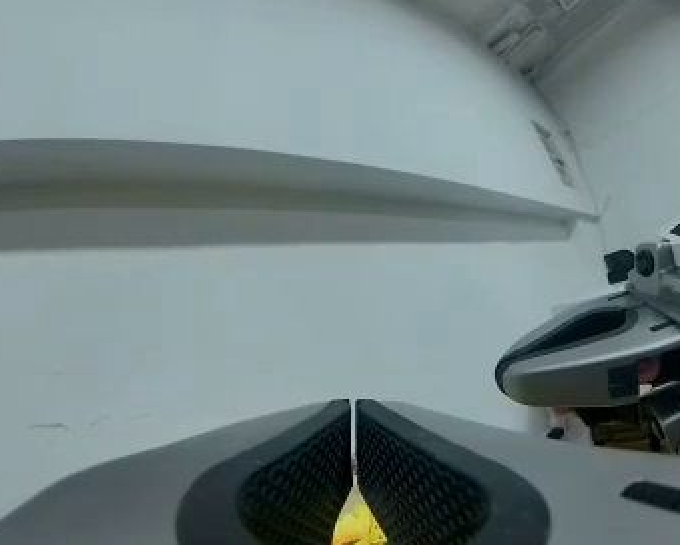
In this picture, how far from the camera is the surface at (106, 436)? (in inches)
~18.0 in
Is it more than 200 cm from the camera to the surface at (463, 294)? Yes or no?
No
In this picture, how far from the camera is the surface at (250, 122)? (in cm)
~62.6 cm
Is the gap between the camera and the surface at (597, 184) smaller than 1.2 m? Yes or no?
No
